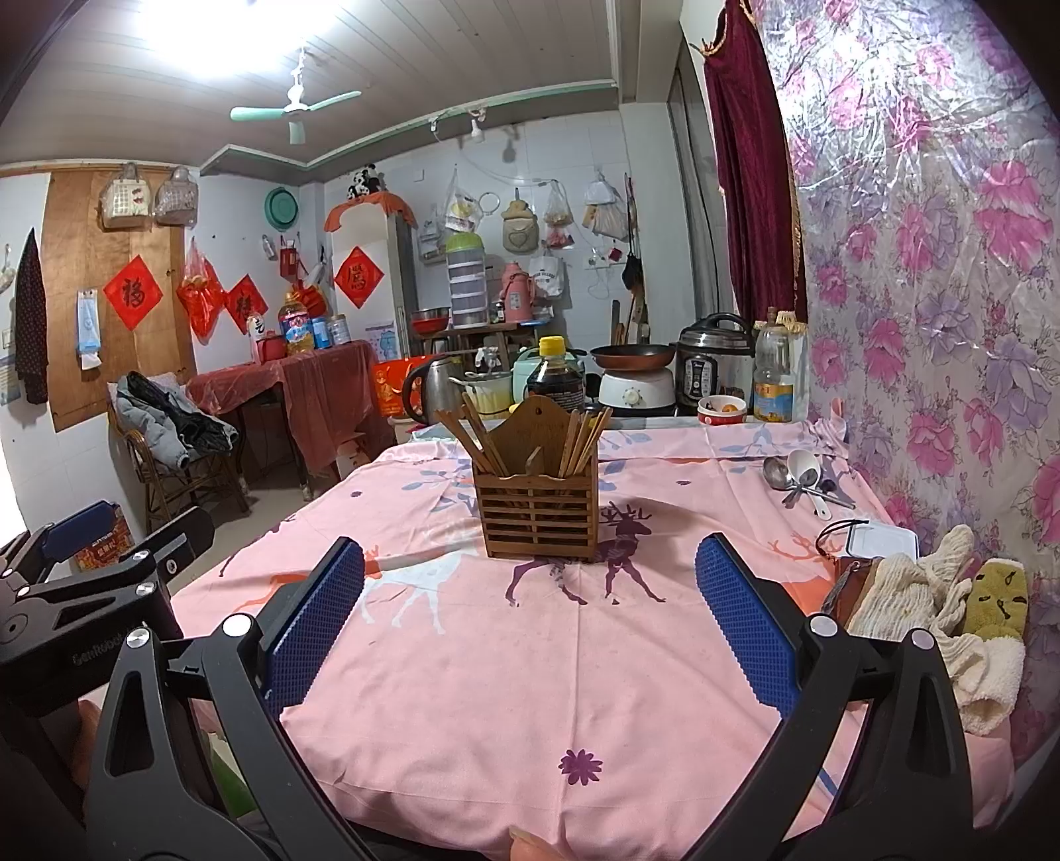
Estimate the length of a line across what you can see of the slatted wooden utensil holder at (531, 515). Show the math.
True size ≈ 20.3 cm
Edges: (533, 396), (536, 555)
Size in pixels = sqrt((536 - 533)^2 + (555 - 396)^2) = 159 px
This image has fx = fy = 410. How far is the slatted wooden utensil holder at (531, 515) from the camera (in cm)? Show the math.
Depth = focal length * true size / size in pixels = 410 * 20.3 / 159 = 52.3 cm
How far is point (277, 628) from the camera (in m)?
0.064
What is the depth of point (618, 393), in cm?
111.3
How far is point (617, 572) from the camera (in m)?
0.450
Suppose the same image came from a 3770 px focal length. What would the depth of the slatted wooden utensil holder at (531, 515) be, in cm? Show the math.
Depth = focal length * true size / size in pixels = 3770 * 20.3 / 159 = 481.3 cm
